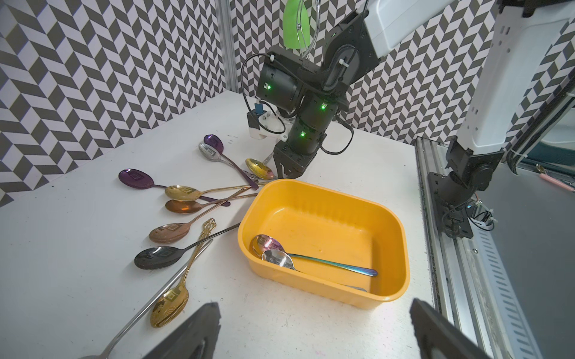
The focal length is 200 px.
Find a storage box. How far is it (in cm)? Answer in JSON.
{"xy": [324, 223], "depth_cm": 38.6}
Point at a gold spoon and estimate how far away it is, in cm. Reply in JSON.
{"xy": [170, 304], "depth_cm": 25.2}
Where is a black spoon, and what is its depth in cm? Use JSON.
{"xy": [156, 257], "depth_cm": 28.5}
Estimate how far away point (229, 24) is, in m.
0.691
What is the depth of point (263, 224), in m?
0.364
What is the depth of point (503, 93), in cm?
29.6
